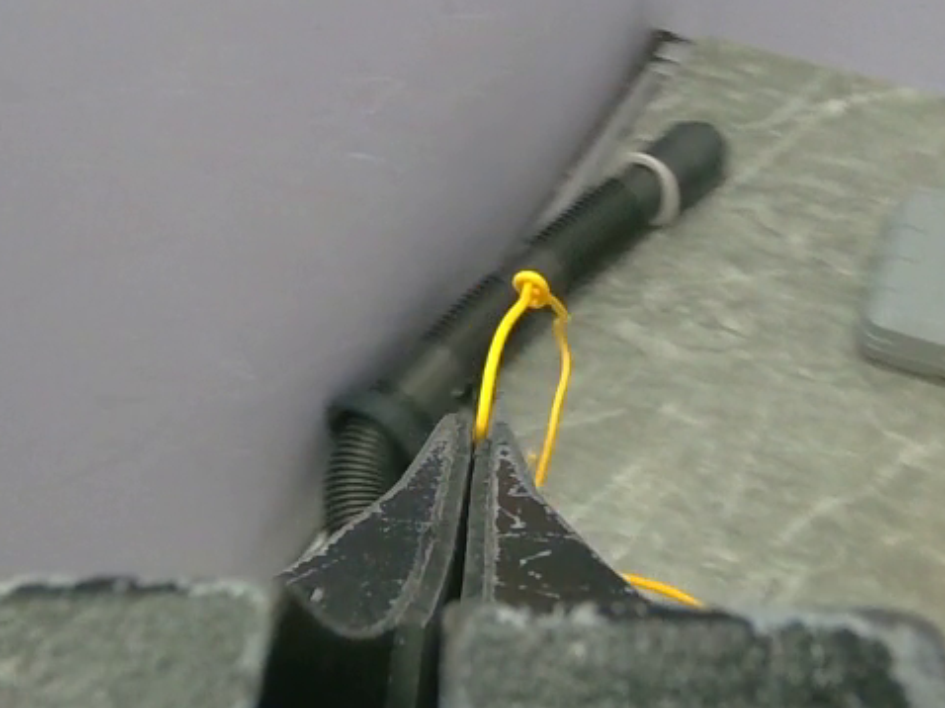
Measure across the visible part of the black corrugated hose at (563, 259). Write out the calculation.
Real size ≈ 36.3 cm
Endpoints: (325, 480), (708, 125)
Apparent size = √((708 − 325)² + (480 − 125)²) = 522 px
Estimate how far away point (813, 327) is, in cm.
57.0
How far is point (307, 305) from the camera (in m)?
0.48
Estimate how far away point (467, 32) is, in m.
0.52
